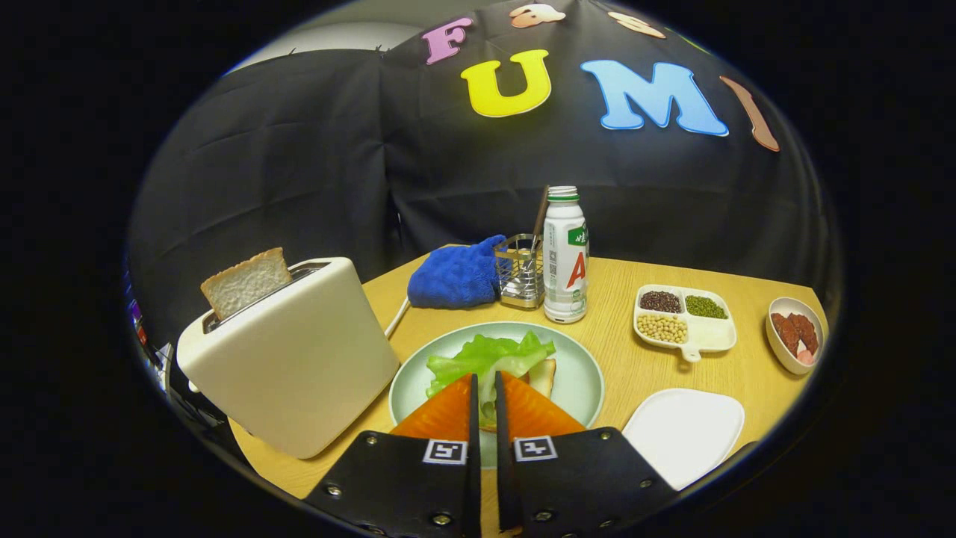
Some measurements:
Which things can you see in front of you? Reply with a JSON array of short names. ["toaster", "slice of bread", "blue cloth", "metal wire basket", "white bottle", "round plate", "lettuce", "divided dish of beans", "small bowl of reddish-brown pieces", "white tray", "colorful letters", "black curtain"]
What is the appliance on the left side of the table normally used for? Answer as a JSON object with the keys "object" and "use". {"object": "toaster", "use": "browning slices of bread with heat"}
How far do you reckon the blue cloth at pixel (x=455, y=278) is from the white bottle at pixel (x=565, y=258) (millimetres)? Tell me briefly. The blue cloth at pixel (x=455, y=278) and the white bottle at pixel (x=565, y=258) are 203mm apart.
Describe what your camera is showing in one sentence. My gripper is over a wooden table set with a toaster holding bread, a plate with lettuce, a bottle, a blue cloth and small dishes of food, with colorful letters on a black curtain behind.
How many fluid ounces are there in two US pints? Two US pints equal 32 US fluid ounces.
